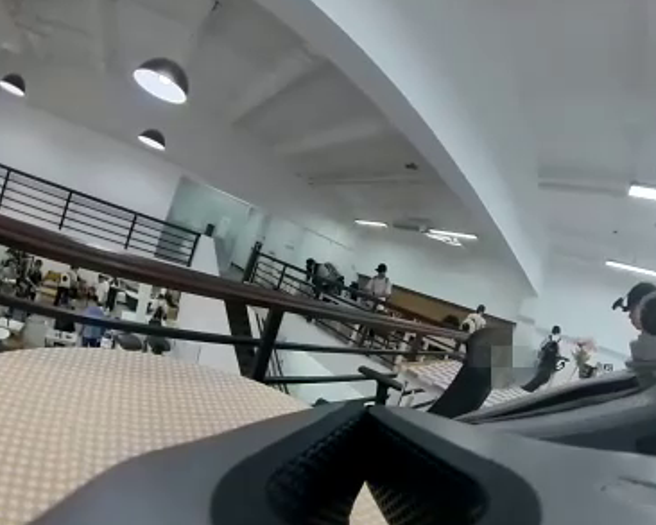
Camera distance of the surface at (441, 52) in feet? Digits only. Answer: 5.2
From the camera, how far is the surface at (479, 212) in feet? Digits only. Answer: 8.1
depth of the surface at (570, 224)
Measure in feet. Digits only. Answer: 13.7
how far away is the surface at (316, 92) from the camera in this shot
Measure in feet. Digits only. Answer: 13.8
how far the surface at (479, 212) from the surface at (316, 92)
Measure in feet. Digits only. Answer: 11.3
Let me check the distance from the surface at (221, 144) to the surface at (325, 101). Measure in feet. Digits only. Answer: 11.0
